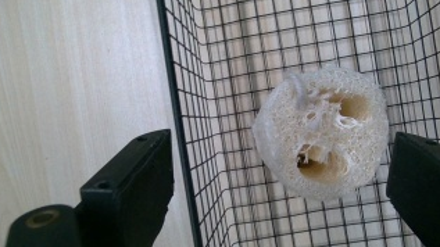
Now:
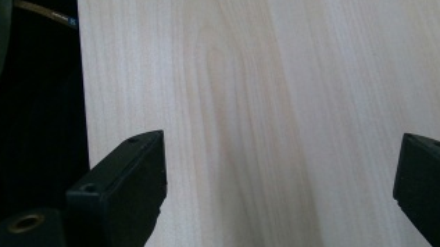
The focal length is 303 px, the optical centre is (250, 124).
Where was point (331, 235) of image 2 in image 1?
out of view
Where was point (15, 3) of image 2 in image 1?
out of view
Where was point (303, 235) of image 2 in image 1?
out of view
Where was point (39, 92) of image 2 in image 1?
out of view
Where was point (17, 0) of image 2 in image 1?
out of view
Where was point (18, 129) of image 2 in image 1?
out of view
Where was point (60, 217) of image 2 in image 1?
on the gripper
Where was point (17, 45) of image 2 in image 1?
out of view
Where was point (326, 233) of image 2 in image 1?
out of view
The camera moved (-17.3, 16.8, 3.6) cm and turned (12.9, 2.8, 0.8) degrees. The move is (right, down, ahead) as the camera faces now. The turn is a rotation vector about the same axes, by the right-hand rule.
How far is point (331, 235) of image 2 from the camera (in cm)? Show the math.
Match in image 1: out of view, so can't triangulate
Depth by eye ~ 14.2 cm
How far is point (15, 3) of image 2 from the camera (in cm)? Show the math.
Match in image 1: out of view, so can't triangulate
Depth by eye ~ 27.2 cm
